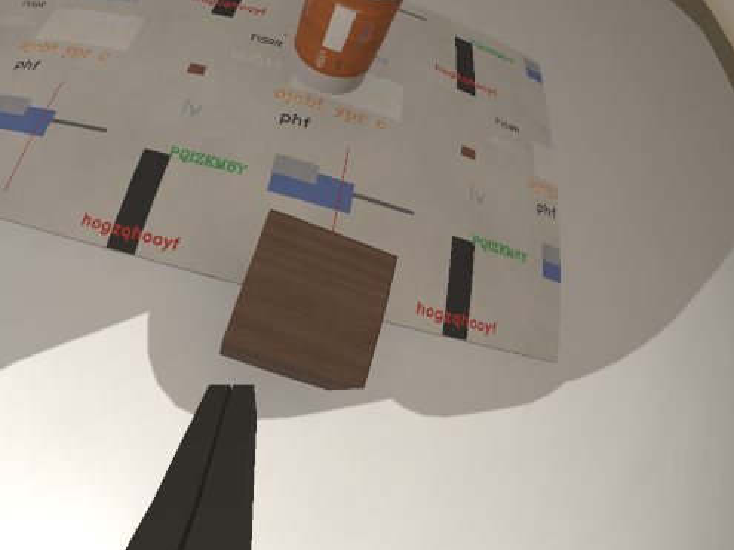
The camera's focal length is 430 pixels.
Query: From where the camera stands, is the cube at pixel (310, 304) or the spot at pixel (163, 298) closer?
Result: The cube at pixel (310, 304).
Query: From where the camera stands, is the spot at pixel (344, 540) or the spot at pixel (555, 94) closer?
Result: The spot at pixel (344, 540).
Query: From where the camera stands, is the spot at pixel (67, 371) or the spot at pixel (423, 97) closer?
Result: The spot at pixel (67, 371).
Query: From where the camera stands, is the spot at pixel (602, 221) or the spot at pixel (527, 519) closer?
Result: The spot at pixel (527, 519).
